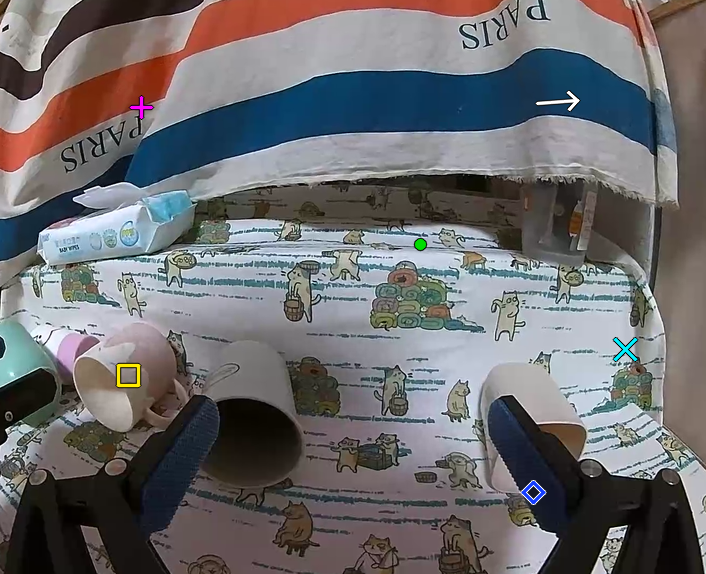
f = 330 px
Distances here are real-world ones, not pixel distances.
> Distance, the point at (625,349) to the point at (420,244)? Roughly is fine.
Approximately 29 cm.
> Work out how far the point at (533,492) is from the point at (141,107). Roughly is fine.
Approximately 51 cm.
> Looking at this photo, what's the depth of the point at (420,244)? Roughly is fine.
Approximately 35 cm.
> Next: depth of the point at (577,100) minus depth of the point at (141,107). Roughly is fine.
Approximately -13 cm.
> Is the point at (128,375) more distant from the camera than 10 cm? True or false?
True.
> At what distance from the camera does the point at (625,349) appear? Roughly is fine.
Approximately 29 cm.
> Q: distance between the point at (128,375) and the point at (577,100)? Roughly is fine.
Approximately 44 cm.
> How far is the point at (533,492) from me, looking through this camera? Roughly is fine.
Approximately 7 cm.
